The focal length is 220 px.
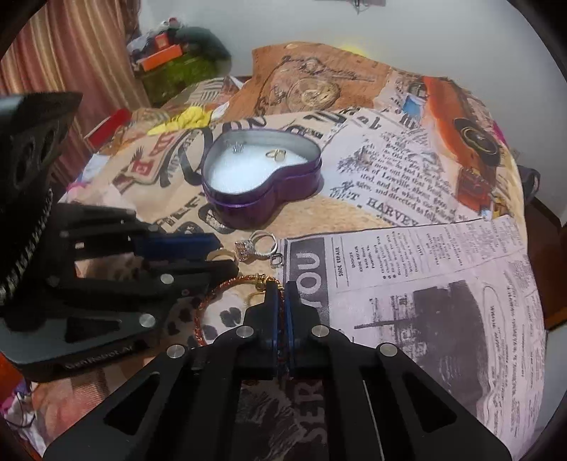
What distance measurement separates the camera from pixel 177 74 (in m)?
1.080

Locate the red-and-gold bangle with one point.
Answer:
(213, 301)

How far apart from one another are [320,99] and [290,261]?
439 millimetres

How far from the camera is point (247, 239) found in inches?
6.29

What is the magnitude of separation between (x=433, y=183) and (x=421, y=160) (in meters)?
0.034

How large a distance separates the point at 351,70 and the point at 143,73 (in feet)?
4.986

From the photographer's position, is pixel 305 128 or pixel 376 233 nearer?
pixel 376 233

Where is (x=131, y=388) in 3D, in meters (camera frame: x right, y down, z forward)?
(-0.045, 0.049, 0.044)

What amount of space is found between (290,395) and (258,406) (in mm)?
17

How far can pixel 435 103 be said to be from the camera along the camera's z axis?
1.277ft

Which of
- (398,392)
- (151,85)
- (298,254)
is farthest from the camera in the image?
(151,85)

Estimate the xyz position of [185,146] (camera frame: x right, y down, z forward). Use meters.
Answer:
(-0.121, -0.115, 0.256)

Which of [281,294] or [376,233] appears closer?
[281,294]

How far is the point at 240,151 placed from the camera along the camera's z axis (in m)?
0.193

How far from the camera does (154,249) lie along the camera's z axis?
4.74 inches

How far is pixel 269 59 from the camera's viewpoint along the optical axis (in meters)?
0.461

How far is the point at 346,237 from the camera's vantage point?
153 mm

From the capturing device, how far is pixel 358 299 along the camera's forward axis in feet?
0.403
